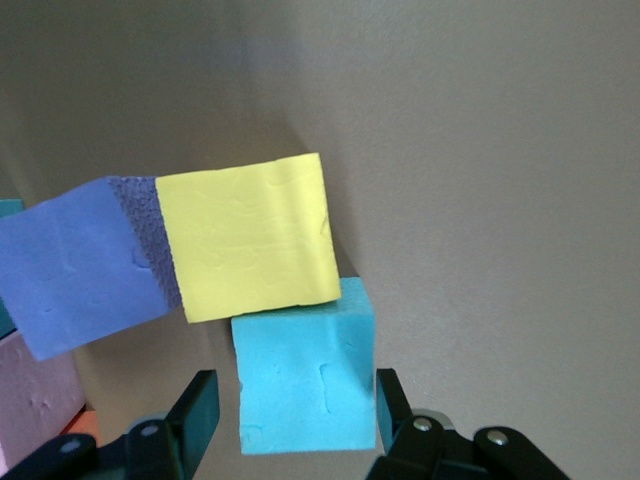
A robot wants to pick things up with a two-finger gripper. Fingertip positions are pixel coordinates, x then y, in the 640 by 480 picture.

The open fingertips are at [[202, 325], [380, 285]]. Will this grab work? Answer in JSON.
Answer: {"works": true}

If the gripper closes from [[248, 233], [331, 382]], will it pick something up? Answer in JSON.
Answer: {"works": false, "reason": "too_narrow"}

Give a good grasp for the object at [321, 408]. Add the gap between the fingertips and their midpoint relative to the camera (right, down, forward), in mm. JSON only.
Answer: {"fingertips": [[199, 325], [378, 278]], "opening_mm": 88, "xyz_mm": [-16, 29, 183]}

